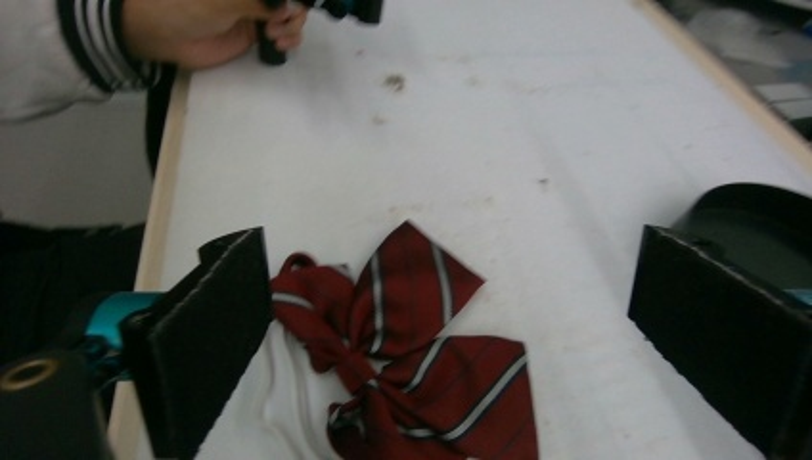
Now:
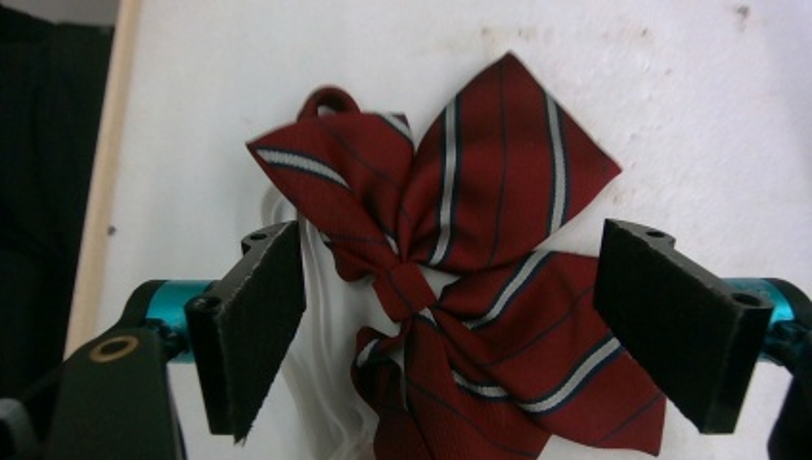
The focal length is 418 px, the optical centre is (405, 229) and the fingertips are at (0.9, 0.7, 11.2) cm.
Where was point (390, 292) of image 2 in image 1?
[347, 372]
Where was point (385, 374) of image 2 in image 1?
[350, 436]
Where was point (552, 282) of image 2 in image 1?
[451, 356]
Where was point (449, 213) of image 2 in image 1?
[381, 321]
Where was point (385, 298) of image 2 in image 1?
[344, 377]
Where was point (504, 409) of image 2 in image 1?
[432, 444]
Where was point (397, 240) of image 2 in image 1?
[349, 340]
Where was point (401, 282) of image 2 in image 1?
[354, 364]
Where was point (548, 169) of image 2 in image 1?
[437, 286]
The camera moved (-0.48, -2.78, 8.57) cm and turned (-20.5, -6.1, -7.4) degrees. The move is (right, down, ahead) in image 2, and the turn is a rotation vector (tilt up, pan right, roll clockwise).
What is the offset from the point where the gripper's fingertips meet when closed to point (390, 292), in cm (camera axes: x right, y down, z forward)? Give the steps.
Same point in image 1: (347, 372)
Lens distortion: small
Corrected for the turn = (347, 372) rotated by (20.5, 6.1, 7.4) degrees = (387, 212)
Disparity in y = 212 − 292 = -80 px
Pixels from centre = 212 − 229 = -17 px
Depth = (focal length × move down − pixels from centre × move ahead) / disparity = (418 × (-2.78) − (-17) × 8.57) / (-80) = (-1162.04 − (-145.69)) / (-80) = -1016.35 / (-80) = 12.7 cm
Right of the camera = (x − centre x) × depth / focal length = (390 − 405) × 12.7 / 418 = -0.5 cm
Down from the camera = (y − centre y) × depth / focal length = (292 − 229) × 12.7 / 418 = 1.9 cm
Offset = (right, down, depth) − fingertips = (-0.5, 1.9, 12.7) − (0.9, 0.7, 11.2) = (-1.4, 1.2, 1.5) cm
If I closed now, would that point be between the fingertips? maybe
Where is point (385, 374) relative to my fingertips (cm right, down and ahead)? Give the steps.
Same point in image 1: (350, 436)
Lens distortion: small
Corrected for the turn = (350, 436) rotated by (20.5, 6.1, 7.4) degrees = (384, 266)
Disparity in y = 266 − 374 = -108 px
Pixels from centre = 266 − 229 = 37 px
Depth = (focal length × move down − pixels from centre × move ahead) / disparity = (418 × (-2.78) − 37 × 8.57) / (-108) = (-1162.04 − 317.09) / (-108) = -1479.13 / (-108) = 13.7 cm
Right of the camera = (x − centre x) × depth / focal length = (385 − 405) × 13.7 / 418 = -0.7 cm
Down from the camera = (y − centre y) × depth / focal length = (374 − 229) × 13.7 / 418 = 4.8 cm
Offset = (right, down, depth) − fingertips = (-0.7, 4.8, 13.7) − (0.9, 0.7, 11.2) = (-1.6, 4.1, 2.5) cm
If I closed now, would that point be between the fingertips? no
